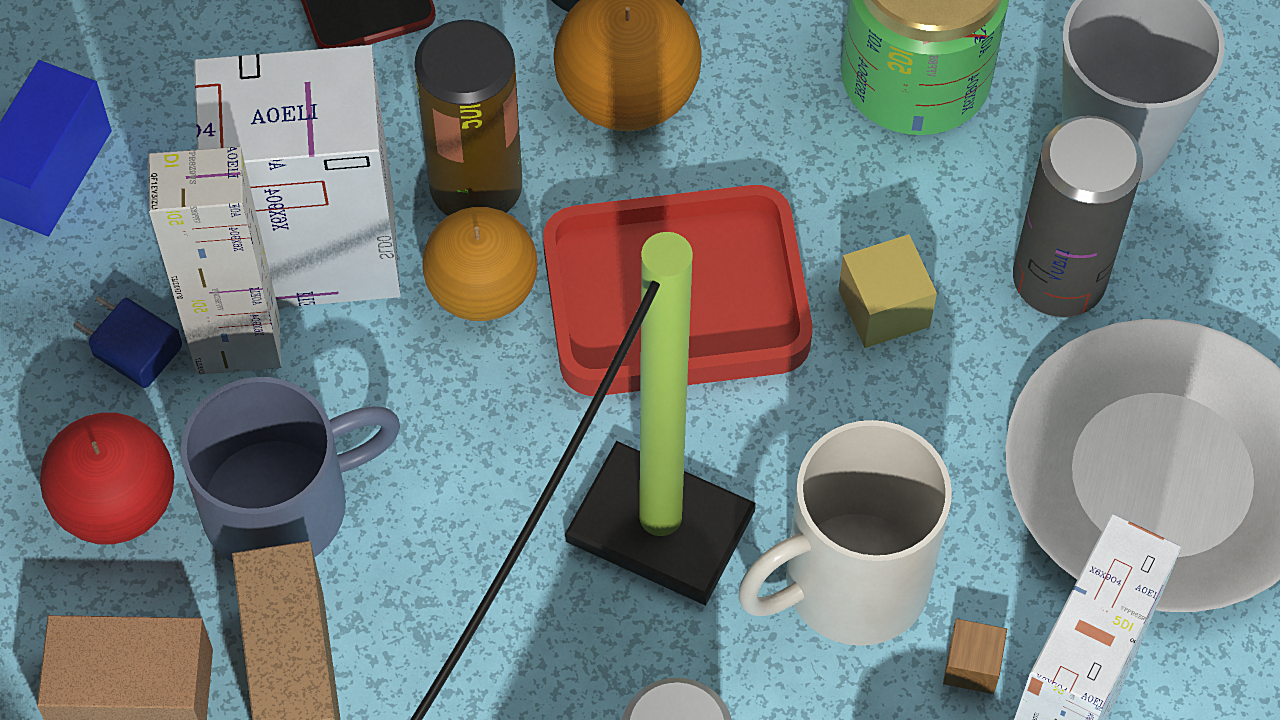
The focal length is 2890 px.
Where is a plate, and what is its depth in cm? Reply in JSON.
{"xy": [1155, 454], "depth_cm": 156.6}
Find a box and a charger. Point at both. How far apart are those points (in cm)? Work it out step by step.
Box: pixel (215, 258), depth ≈ 147.8 cm
Charger: pixel (133, 341), depth ≈ 157.5 cm
Offset across the image ≈ 7.2 cm
Depth offset = 157.5 - 147.8 = 9.7 cm
Distance = √(offset across the image² + depth offset²) = √(7.2² + 9.7²) = 12.1 cm
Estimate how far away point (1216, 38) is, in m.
1.572
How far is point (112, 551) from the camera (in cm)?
154.2
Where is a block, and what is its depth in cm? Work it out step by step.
Location: (975, 656)
Edges: (969, 688), (981, 623)
Apparent size = √((981 - 969)² + (688 - 623)²) = 66 px
Real size ≈ 3.4 cm
Distance from the camera = focal length · real size / apparent size = 2890 · 3.4 / 66 = 148.9 cm
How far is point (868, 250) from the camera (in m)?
1.583
